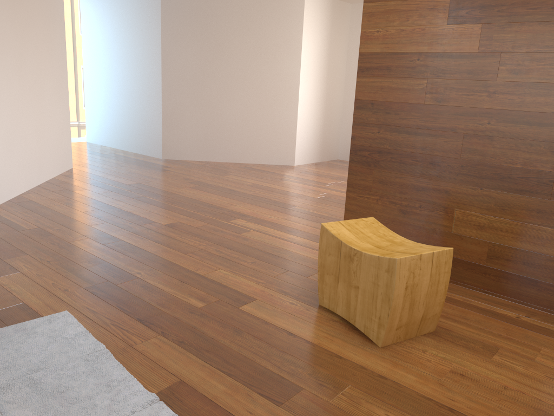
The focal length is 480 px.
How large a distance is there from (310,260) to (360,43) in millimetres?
1405

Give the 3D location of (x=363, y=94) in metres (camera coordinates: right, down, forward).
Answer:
(0.55, -0.72, 3.04)

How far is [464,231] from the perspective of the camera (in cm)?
276

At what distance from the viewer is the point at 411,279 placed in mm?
2034

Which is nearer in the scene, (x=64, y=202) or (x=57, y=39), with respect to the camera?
(x=64, y=202)

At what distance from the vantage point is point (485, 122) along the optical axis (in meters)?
2.59

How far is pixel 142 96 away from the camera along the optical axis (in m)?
6.75

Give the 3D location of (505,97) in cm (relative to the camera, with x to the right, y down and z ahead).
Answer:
(119, -58, 251)

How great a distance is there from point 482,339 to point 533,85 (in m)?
1.29

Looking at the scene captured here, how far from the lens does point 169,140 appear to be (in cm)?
661

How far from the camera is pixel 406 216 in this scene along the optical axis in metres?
2.98

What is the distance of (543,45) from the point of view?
2356 millimetres

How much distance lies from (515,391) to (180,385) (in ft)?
4.19

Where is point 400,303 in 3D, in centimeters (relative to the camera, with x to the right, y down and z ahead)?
(53, 40, 204)

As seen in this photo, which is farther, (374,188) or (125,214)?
(125,214)

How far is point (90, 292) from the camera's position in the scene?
2484 mm

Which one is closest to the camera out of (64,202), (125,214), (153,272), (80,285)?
(80,285)

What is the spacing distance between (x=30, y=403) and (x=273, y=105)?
17.5 feet

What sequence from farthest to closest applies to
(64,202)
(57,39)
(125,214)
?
(57,39) > (64,202) > (125,214)

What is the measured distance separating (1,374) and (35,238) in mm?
1649

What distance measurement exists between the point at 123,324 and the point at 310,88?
5.09 metres

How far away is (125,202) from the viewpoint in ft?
14.1

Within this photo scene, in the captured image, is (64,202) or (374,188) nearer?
(374,188)
